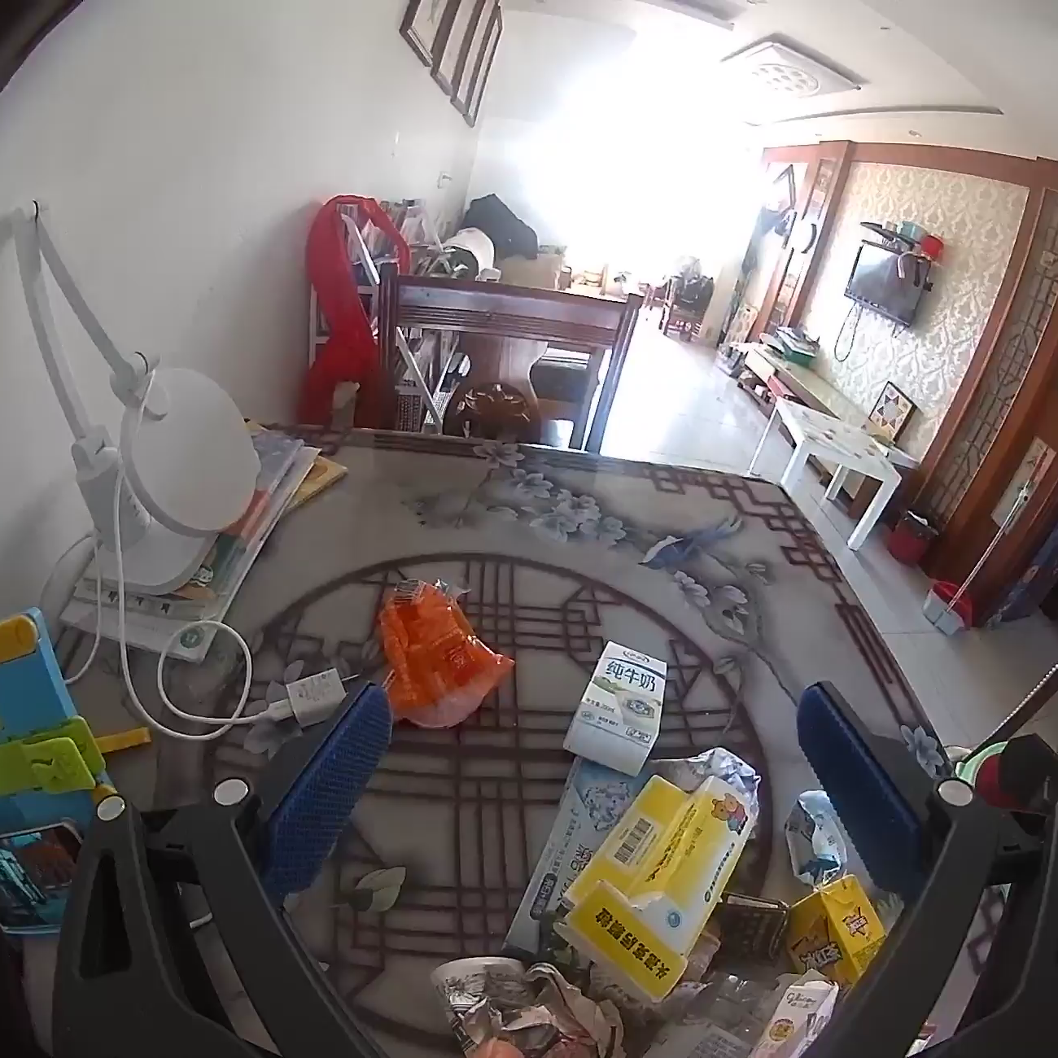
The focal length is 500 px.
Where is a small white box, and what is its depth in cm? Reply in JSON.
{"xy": [616, 721], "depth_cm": 29.0}
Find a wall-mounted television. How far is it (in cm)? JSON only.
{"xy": [878, 284], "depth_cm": 258.2}
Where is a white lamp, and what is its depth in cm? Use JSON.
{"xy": [190, 461], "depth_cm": 32.1}
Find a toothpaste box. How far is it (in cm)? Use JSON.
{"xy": [643, 902], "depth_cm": 19.6}
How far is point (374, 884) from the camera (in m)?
0.233
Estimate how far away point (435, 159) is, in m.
1.607
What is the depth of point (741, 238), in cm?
421.4
